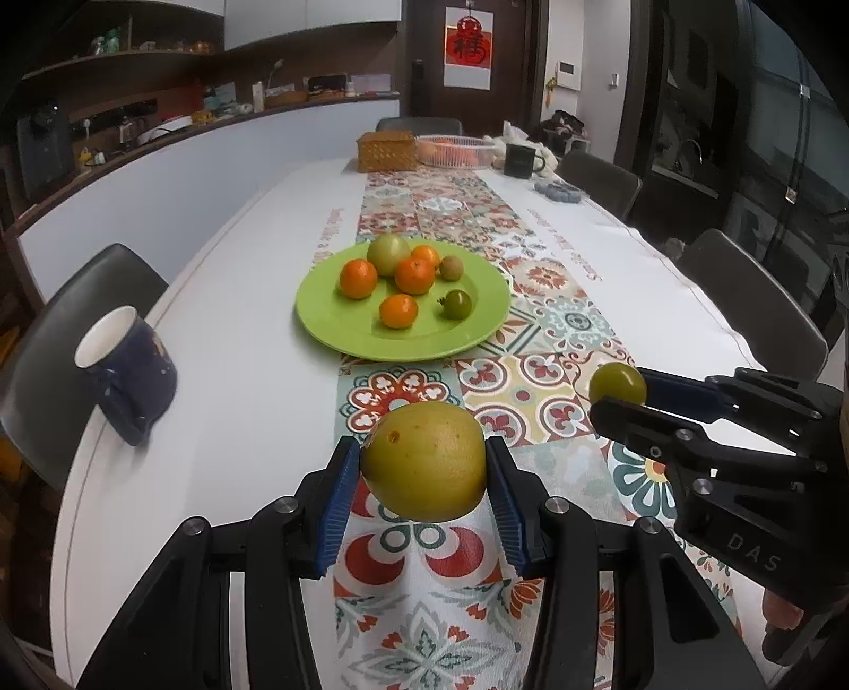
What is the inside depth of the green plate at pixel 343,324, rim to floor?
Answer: 1.6 cm
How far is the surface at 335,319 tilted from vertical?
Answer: 69 degrees
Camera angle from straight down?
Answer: 47 degrees
